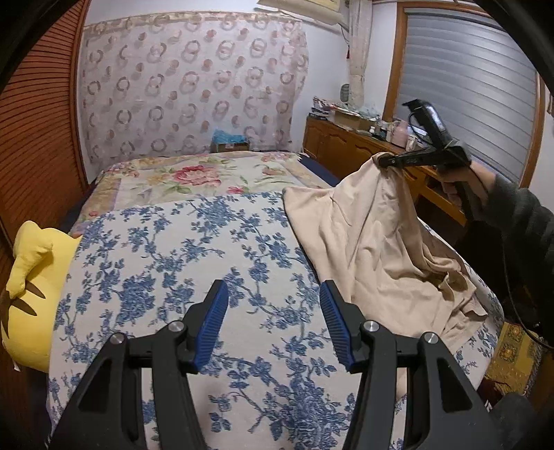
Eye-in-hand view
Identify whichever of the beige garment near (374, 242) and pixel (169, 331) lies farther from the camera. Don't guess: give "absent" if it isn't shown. The beige garment near (374, 242)
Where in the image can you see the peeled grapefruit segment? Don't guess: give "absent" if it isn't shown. absent
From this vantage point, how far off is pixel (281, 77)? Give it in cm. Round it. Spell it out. One hundred seventy-three centimetres
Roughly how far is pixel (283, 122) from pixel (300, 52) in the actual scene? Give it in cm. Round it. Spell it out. Eighty-four centimetres
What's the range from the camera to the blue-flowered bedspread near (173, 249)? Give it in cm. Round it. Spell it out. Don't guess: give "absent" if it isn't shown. Twenty-six centimetres
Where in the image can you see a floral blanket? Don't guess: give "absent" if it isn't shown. (194, 177)
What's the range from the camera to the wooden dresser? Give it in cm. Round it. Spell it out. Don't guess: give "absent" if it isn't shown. One hundred sixty-five centimetres
